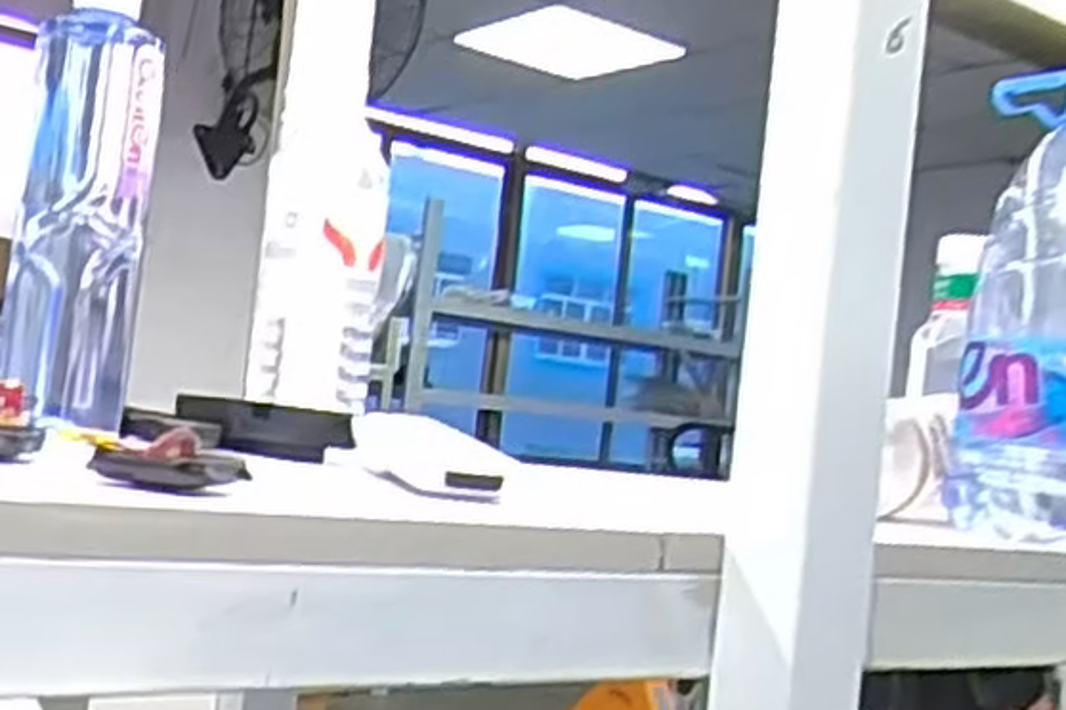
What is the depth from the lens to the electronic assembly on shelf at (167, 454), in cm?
41.8
